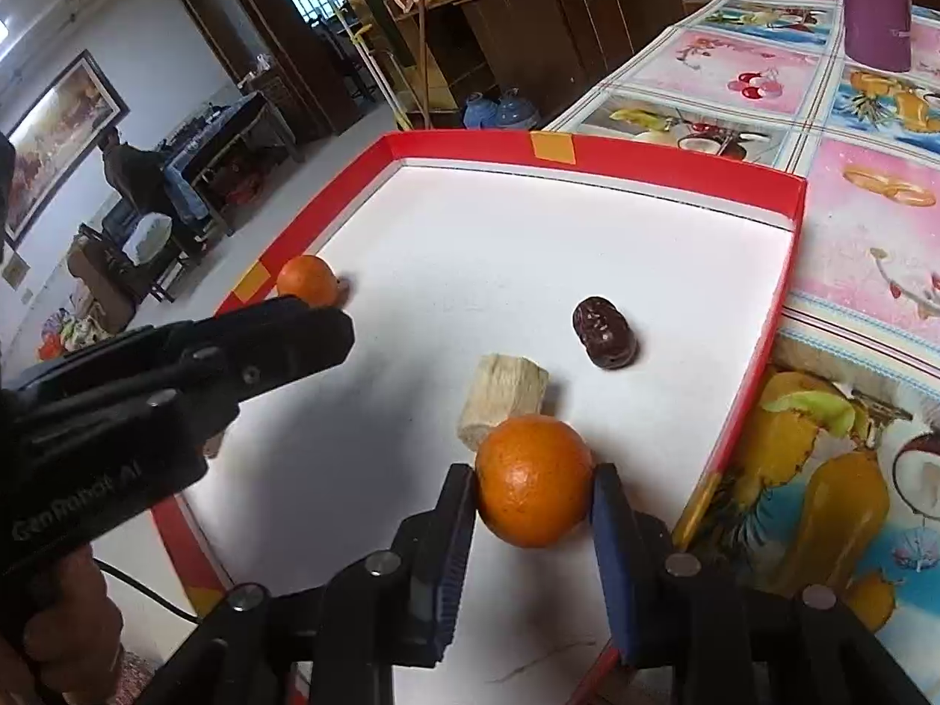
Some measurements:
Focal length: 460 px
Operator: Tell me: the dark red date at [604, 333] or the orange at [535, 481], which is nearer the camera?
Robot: The orange.
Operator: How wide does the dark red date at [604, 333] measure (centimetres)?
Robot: 1.7 centimetres.
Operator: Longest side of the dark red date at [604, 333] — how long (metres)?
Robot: 0.026 metres.
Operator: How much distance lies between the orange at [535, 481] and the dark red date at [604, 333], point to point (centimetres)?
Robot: 6.0 centimetres.
